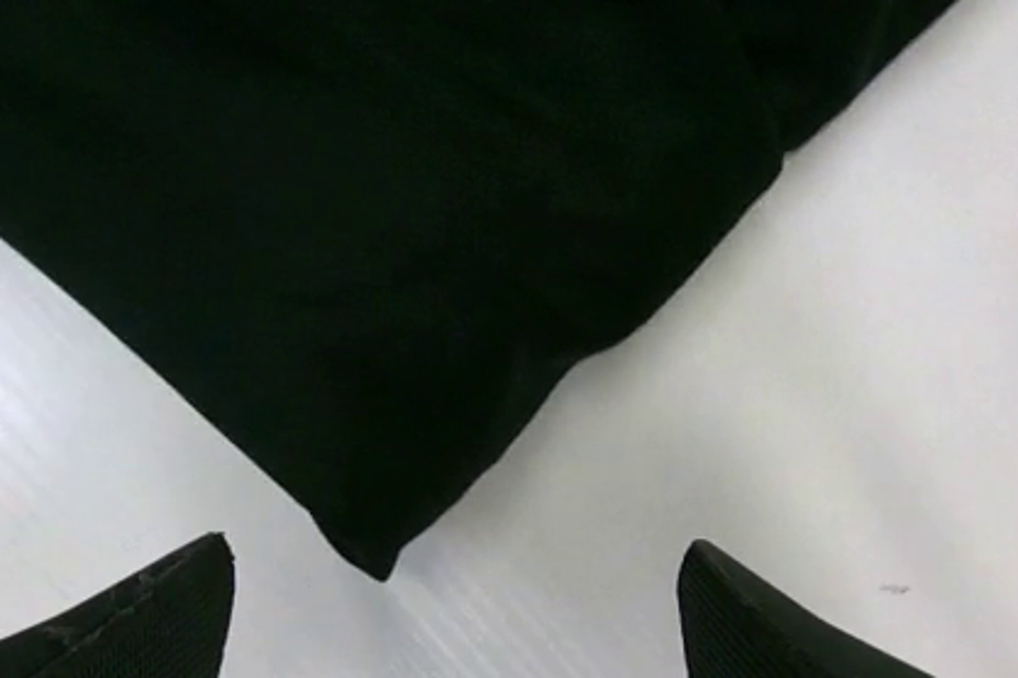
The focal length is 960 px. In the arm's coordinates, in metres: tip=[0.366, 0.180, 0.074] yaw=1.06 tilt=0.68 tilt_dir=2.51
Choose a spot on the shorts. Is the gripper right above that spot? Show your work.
Shorts: at (347, 225)
Going straight down, the gripper lands at: (441, 488)
Offset right in the picture ≈ -0.017 m
Offset up in the picture ≈ 0.051 m
Picture right, in the arm's axes = (cos(yaw), sin(yaw)) = (cos(1.06), sin(1.06)) = (0.489, 0.872)
Picture up, in the arm's axes = (-sin(yaw), cos(yaw)) = (-0.872, 0.489)
Move = offset right · picture right + offset up · picture up = -0.017 · (0.489, 0.872) + 0.051 · (-0.872, 0.489) = (-0.053, 0.010) m
New position = tip + move = (0.366, 0.180) + (-0.053, 0.010) = (0.313, 0.190) m
Length of the move = √((-0.053)² + 0.010²) = 0.054 m
Lined up (within 0.02 m)? 0.054 ≥ 0.02, so no
